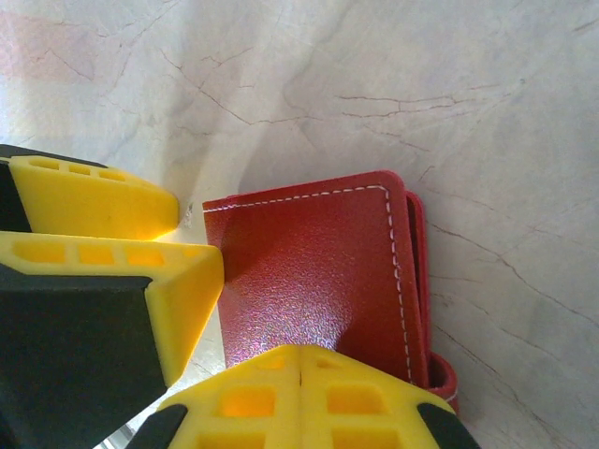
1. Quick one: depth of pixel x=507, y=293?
About 8.2 cm.
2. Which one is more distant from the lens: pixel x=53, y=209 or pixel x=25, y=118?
Pixel x=25, y=118.
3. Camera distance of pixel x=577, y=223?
About 7.1 cm.
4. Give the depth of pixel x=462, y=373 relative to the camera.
About 9.1 cm.
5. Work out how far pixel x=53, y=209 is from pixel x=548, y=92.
About 15.7 cm.
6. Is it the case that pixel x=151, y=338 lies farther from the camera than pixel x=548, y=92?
Yes.
